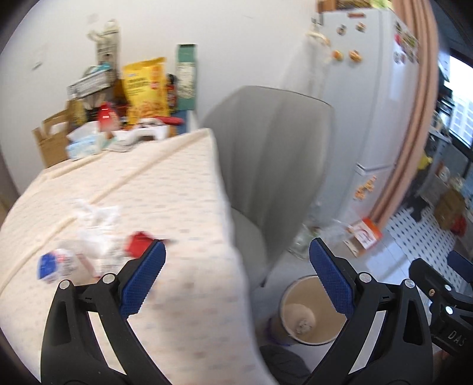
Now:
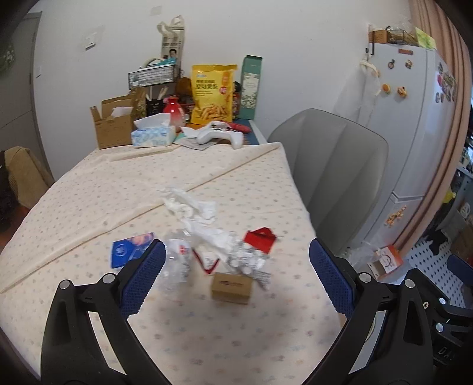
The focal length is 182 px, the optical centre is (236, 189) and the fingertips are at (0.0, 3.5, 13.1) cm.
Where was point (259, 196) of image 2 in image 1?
[168, 192]
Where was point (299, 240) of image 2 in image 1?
[199, 239]
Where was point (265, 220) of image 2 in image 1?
[166, 219]
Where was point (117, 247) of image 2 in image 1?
[42, 260]
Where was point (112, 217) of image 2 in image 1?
[43, 234]
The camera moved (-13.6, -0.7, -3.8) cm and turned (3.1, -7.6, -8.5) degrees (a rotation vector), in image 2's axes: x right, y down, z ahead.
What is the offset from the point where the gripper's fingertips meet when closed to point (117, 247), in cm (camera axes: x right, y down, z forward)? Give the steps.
Match in image 1: (42, 260)
Lens distortion: too large to triangulate
Depth: about 22.0 cm
Right of the camera: about -17.7 cm
Down from the camera: about 8.7 cm
From the fingertips = (right, down, depth) - fingertips = (-17.7, 8.7, 22.0) - (0.0, 3.5, 13.1) = (-17.7, 5.2, 8.9) cm
Between the fingers? no
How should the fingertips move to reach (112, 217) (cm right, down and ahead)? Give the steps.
Match in image 1: (43, 234)
Lens distortion: too large to triangulate
Depth: about 27.5 cm
Right of the camera: about -22.8 cm
Down from the camera: about 5.1 cm
From the fingertips = (right, down, depth) - fingertips = (-22.8, 5.1, 27.5) - (0.0, 3.5, 13.1) = (-22.8, 1.6, 14.4) cm
Between the fingers? no
